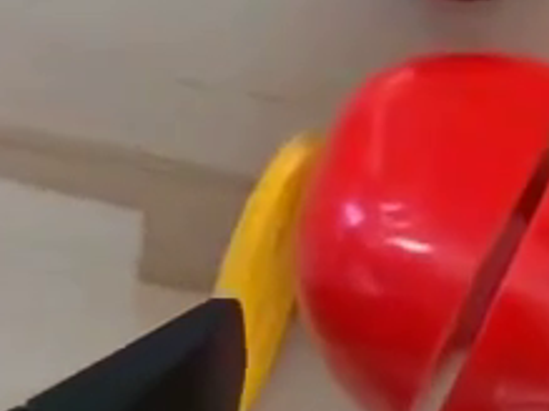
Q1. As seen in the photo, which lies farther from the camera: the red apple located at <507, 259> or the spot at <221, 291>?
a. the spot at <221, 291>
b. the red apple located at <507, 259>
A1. a.

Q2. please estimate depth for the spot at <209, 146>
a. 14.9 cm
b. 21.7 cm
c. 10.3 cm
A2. a.

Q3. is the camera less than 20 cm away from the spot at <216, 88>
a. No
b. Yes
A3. b.

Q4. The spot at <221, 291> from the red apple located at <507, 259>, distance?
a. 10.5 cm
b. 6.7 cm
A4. b.

